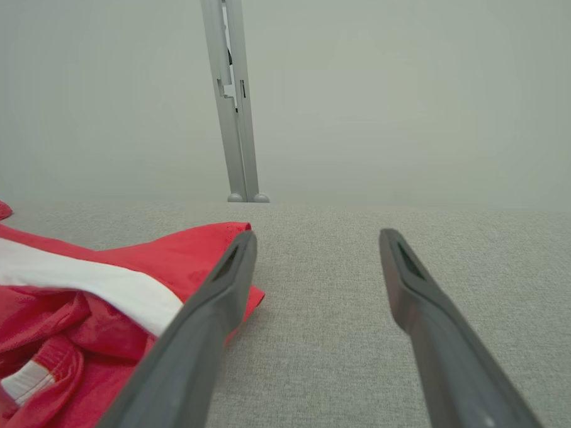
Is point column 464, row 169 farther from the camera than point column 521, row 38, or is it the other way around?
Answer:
Point column 464, row 169.
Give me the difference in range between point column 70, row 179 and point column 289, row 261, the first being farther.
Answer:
Roughly 534 mm farther from the camera.
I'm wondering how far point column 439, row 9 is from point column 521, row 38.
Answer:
That's roughly 165 mm.
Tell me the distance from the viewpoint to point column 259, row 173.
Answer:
Maybe 758 mm.
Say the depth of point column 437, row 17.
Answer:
Close to 548 mm.
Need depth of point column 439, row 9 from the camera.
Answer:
542 mm, roughly.
